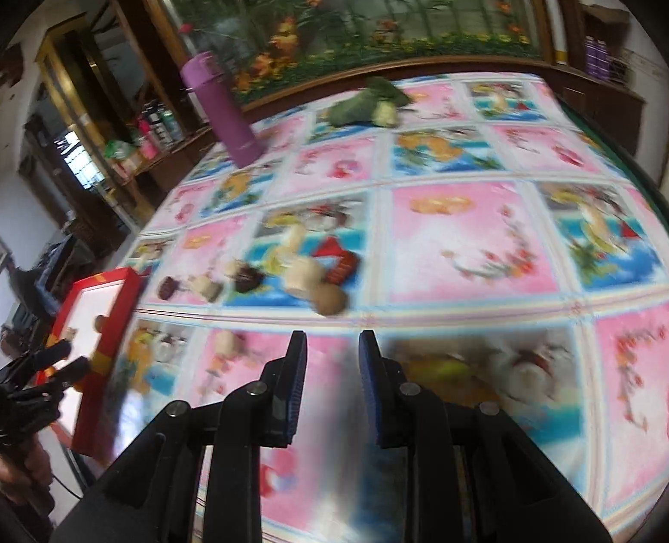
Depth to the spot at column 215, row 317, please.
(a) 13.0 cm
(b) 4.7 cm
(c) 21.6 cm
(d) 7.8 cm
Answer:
c
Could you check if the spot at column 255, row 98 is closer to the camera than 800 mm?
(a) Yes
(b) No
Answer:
b
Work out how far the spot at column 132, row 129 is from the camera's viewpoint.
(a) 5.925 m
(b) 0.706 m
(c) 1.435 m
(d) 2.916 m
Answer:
c
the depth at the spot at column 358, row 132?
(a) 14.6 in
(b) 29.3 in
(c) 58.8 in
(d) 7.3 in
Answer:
a
